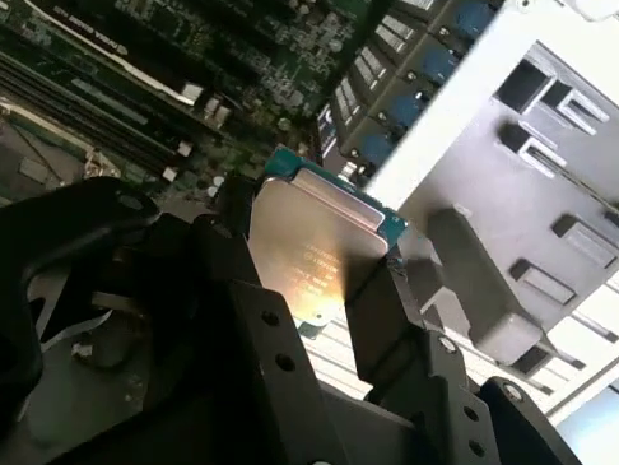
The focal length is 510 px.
Q1. please estimate depth for the spot at pixel (142,221)
A1. 10 centimetres

Q2. i need the depth for the spot at pixel (110,164)
A2. 35 centimetres

Q3. How far away from the viewer does the spot at pixel (115,116) sit?
A3. 33 centimetres

Q4. How distant is the spot at pixel (550,231) from the spot at pixel (88,250)?
A4. 38 centimetres

Q5. Quick one: how much further out is the spot at pixel (550,231) than the spot at pixel (324,217)?
A5. 26 centimetres

Q6. The spot at pixel (88,250) or the spot at pixel (436,8), farther from camera?
A6. The spot at pixel (436,8)

